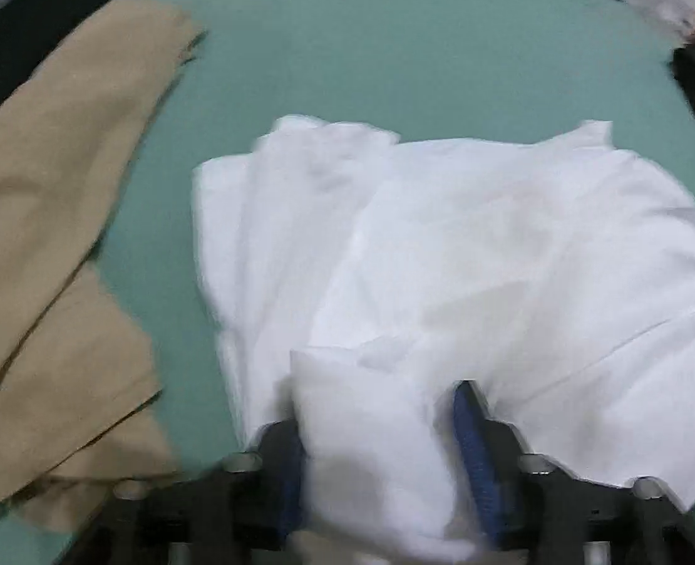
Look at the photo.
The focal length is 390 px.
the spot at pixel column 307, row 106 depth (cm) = 21.6
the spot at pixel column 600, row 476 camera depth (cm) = 10.1
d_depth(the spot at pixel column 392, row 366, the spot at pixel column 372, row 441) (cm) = 2.7
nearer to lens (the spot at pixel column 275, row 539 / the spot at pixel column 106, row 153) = spot at pixel column 275, row 539
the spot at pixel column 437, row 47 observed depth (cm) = 28.4
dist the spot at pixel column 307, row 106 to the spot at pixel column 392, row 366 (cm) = 16.5
